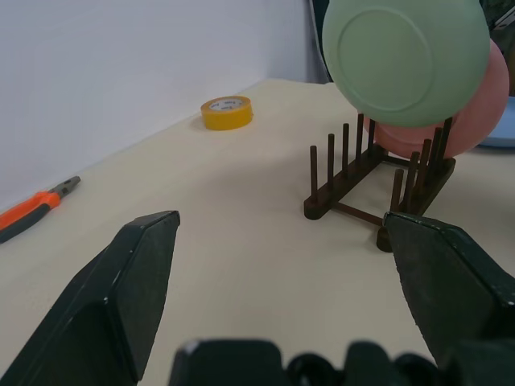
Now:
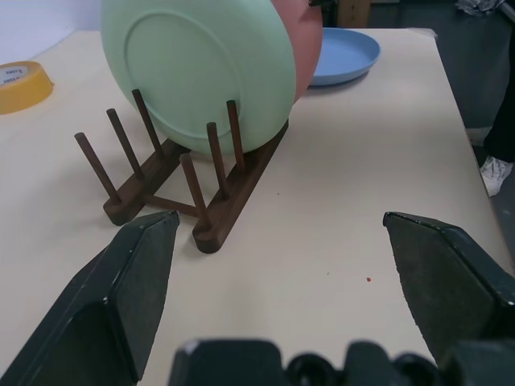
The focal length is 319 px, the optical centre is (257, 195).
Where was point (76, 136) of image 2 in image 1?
[310, 147]
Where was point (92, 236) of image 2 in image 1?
[290, 221]
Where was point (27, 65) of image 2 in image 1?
[240, 99]
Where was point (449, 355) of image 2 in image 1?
on the gripper
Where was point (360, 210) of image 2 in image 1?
out of view
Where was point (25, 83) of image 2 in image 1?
[240, 110]
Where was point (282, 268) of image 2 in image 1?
hidden
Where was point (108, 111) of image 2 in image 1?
[328, 135]
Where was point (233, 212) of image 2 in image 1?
hidden
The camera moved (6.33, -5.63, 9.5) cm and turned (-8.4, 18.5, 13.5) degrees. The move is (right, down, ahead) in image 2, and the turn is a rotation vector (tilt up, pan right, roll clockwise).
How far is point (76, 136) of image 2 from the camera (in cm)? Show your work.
Match in image 1: (310, 147)
Lens distortion: small
Corrected for the turn = (310, 147) rotated by (8.4, -18.5, -13.5) degrees = (188, 98)
Parallax in x = 188 - 76 = 112 px
Pixels from centre = 188 - 257 = -69 px
Depth = (focal length × move right - pixels from centre × move ahead) / parallax = (319 × 6.33 - (-69) × 9.5) / 112 = (2019.27 - (-655.5)) / 112 = 2674.77 / 112 = 23.9 cm
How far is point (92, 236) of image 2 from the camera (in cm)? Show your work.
Match in image 1: (290, 221)
Lens distortion: small
Corrected for the turn = (290, 221) rotated by (8.4, -18.5, -13.5) degrees = (186, 178)
Parallax in x = 186 - 92 = 94 px
Pixels from centre = 186 - 257 = -71 px
Depth = (focal length × move right - pixels from centre × move ahead) / parallax = (319 × 6.33 - (-71) × 9.5) / 94 = (2019.27 - (-674.5)) / 94 = 2693.77 / 94 = 28.7 cm
